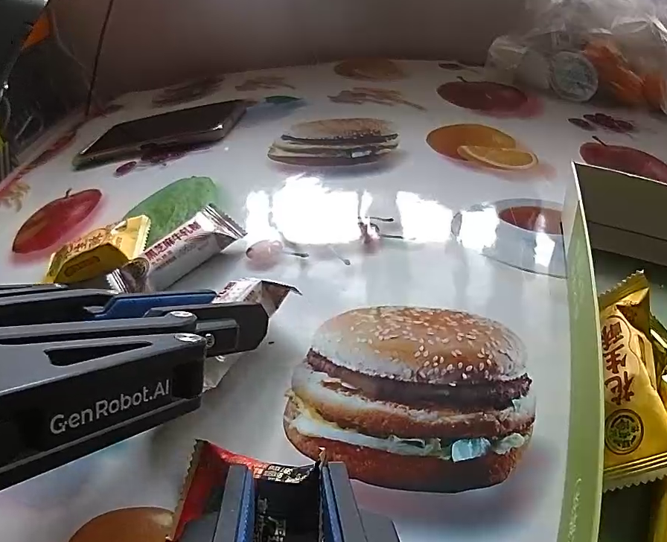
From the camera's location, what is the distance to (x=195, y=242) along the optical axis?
0.231m

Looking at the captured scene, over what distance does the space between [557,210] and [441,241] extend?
7.9 cm

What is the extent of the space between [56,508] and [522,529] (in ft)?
0.574

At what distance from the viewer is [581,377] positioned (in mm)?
144

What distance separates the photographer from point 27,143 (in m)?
0.527

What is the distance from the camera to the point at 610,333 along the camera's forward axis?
0.144 m

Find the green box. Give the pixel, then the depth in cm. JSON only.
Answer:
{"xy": [575, 449], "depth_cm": 12.8}

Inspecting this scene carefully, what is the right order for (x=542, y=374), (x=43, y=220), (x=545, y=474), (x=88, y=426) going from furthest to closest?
(x=43, y=220) > (x=542, y=374) > (x=545, y=474) > (x=88, y=426)

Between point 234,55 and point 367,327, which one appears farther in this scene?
point 234,55

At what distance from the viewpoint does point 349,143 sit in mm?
327

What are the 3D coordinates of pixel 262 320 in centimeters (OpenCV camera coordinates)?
(-2.7, 1.9, 17.3)

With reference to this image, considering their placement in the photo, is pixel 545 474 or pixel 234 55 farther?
pixel 234 55

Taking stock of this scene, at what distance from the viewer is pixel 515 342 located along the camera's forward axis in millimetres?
177

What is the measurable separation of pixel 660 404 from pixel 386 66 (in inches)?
17.25

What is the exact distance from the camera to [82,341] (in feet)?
0.302

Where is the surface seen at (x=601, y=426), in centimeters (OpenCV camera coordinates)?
(7.6, 3.9, 10.7)

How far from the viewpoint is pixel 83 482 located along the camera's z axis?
148mm

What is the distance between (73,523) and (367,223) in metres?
0.202
